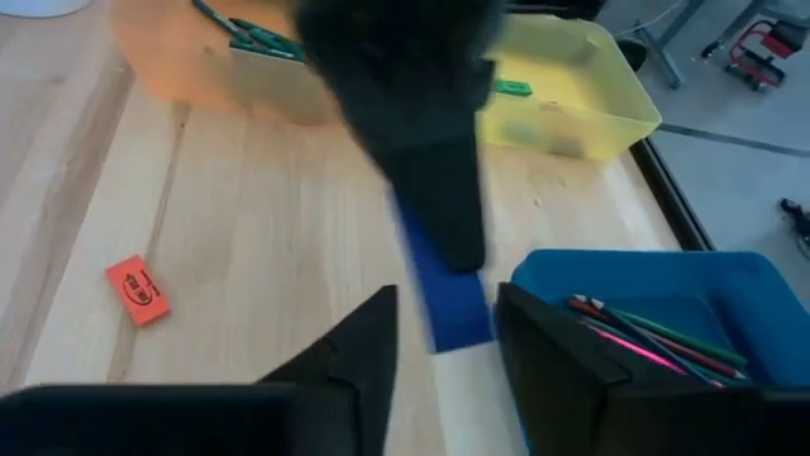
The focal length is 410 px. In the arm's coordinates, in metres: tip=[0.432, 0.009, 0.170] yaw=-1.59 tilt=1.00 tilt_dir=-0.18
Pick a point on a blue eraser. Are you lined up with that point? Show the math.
Blue eraser: pixel (446, 304)
Spot straight below the gripper: (445, 299)
Error right in the image ≈ 0.000 m
Error up in the image ≈ -0.001 m
Image right, in the arm's axes = (cos(yaw), sin(yaw)) = (cos(-1.59), sin(-1.59)) = (-0.019, -1.000)
Image up, in the arm's axes = (-sin(yaw), cos(yaw)) = (1.000, -0.019)
Move = error right × image right + error up × image up = 0.000 × (-0.019, -1.000) + (-0.001) × (1.000, -0.019) = (-0.001, 0.000) m
Target = tip + move = (0.432, 0.009) + (-0.001, 0.000) = (0.431, 0.009) m
Length of the move = √((-0.001)² + 0.000²) = 0.001 m
Lined up (within 0.02 m)? 0.001 < 0.02, so yes
